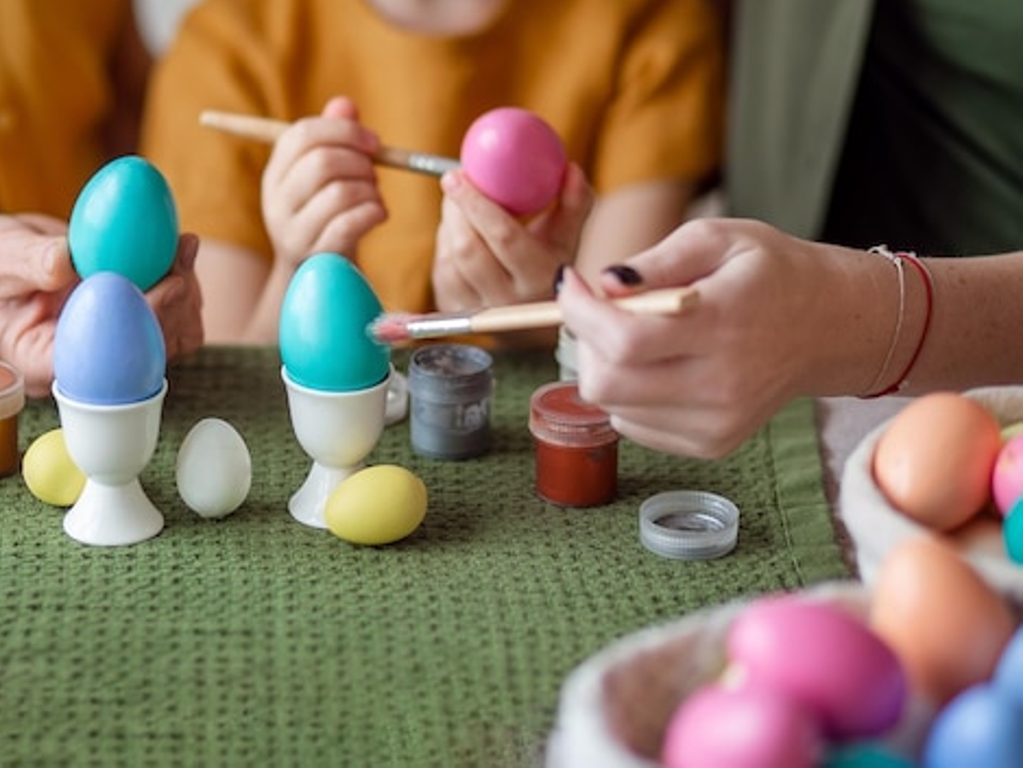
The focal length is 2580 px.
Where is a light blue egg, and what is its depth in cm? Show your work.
Position in the image: (330, 328)
Endpoints: (317, 256), (343, 389)
Span in the image = √((343 - 317)² + (389 - 256)²) = 136 px
Physical span ≈ 5.4 cm
Depth = focal length × physical span / span in the image = 2580 × 5.4 / 136 = 102.4 cm
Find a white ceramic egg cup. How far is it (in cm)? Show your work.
Position in the image: (112, 468)
Endpoints: (110, 404), (114, 544)
Span in the image = √((114 - 110)² + (544 - 404)²) = 140 px
Physical span ≈ 5.5 cm
Depth = focal length × physical span / span in the image = 2580 × 5.5 / 140 = 101.4 cm
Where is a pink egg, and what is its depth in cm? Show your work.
Position in the image: (821, 664)
Endpoints: (736, 618), (904, 708)
Span in the image = √((904 - 736)² + (708 - 618)²) = 191 px
Physical span ≈ 5.8 cm
Depth = focal length × physical span / span in the image = 2580 × 5.8 / 191 = 78.3 cm
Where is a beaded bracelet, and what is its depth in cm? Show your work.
Position in the image: (901, 319)
Endpoints: (893, 393), (912, 254)
Span in the image = √((912 - 893)² + (393 - 254)²) = 140 px
Physical span ≈ 5.7 cm
Depth = focal length × physical span / span in the image = 2580 × 5.7 / 140 = 105.0 cm
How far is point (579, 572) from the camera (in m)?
1.00
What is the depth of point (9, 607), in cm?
97.4
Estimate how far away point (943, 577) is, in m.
0.82
